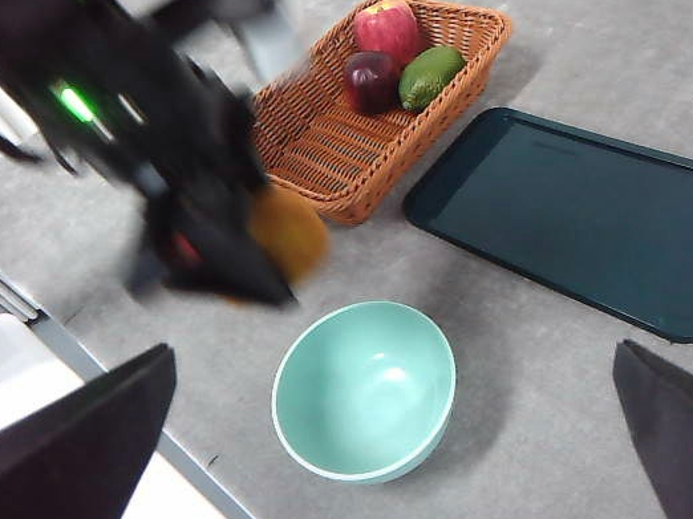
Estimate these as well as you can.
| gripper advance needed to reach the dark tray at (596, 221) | 34.4 cm |
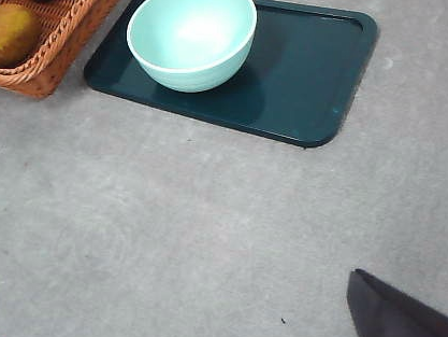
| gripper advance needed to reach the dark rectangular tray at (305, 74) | 35.3 cm |
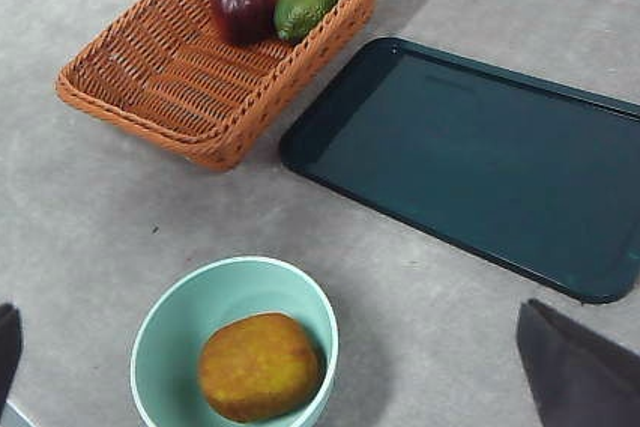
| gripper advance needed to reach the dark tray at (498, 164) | 34.6 cm |
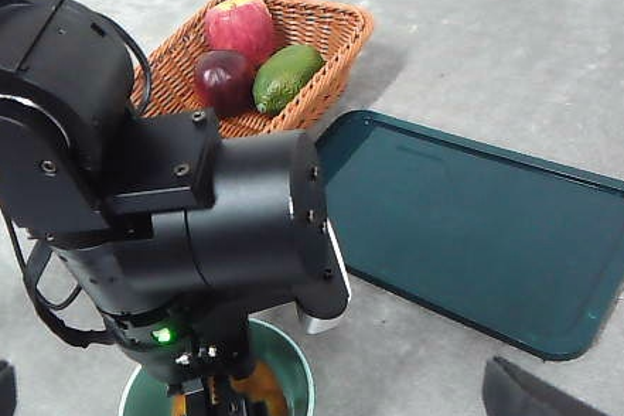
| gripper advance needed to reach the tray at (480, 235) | 33.8 cm |
